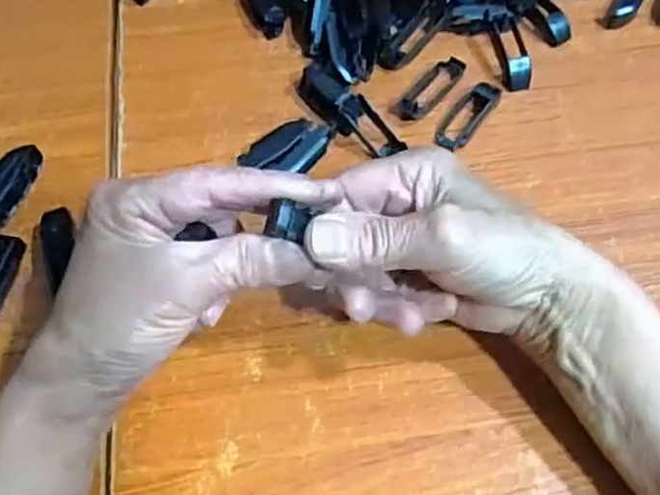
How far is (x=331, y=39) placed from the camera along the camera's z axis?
42.3cm

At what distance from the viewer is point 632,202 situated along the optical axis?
0.384 meters

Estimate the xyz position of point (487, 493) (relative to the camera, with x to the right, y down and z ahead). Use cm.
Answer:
(7.3, 11.4, 31.3)

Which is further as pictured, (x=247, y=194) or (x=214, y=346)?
(x=214, y=346)

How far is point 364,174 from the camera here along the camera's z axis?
0.985 ft

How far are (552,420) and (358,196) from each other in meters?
0.142

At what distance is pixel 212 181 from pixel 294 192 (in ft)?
0.113

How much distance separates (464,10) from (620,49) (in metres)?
0.106

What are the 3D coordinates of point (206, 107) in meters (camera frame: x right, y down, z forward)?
(-0.078, -0.088, 0.428)

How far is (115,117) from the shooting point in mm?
425

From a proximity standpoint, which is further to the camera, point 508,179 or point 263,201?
point 508,179

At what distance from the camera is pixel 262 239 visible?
0.280 metres

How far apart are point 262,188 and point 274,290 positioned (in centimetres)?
9.6

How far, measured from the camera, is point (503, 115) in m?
0.415

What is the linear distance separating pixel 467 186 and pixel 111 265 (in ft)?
0.501

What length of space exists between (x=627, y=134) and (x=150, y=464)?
0.327m

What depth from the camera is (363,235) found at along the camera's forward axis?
10.92 inches

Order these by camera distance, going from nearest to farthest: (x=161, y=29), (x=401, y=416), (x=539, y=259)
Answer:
(x=539, y=259) → (x=401, y=416) → (x=161, y=29)

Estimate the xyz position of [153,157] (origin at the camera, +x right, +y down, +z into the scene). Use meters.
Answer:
(-0.106, -0.054, 0.409)

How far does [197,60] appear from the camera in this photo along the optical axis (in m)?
0.444

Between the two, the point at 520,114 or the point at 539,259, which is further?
the point at 520,114

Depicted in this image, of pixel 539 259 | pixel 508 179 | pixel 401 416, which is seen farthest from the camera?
pixel 508 179

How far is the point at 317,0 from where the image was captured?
427 millimetres
